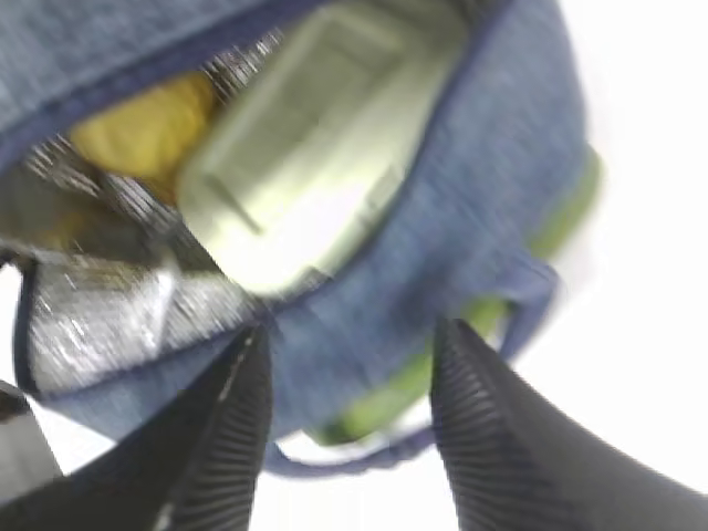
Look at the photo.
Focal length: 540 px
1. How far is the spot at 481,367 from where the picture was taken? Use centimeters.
9.5 cm
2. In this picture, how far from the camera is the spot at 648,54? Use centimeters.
25.7 cm
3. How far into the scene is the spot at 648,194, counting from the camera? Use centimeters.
24.5 cm
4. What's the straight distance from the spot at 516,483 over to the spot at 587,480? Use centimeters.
0.9 cm
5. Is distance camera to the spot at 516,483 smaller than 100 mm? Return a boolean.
true
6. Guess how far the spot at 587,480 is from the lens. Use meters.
0.064 m
